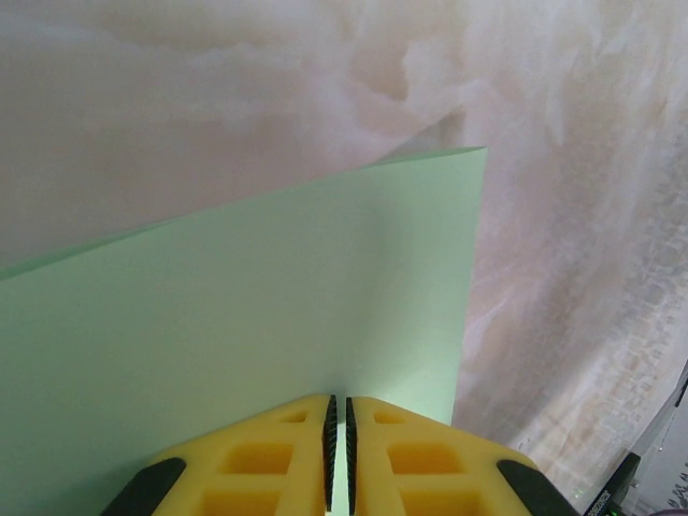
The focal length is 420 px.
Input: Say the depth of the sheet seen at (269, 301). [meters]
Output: That's 0.072 m.
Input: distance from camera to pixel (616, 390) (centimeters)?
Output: Estimated at 29.5 cm.
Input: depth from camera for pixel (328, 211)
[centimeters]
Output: Its depth is about 7.4 cm.
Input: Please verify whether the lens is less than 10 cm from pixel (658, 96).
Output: no
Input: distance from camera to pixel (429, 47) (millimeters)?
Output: Roughly 78 mm from the viewpoint.
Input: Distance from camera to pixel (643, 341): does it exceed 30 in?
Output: no
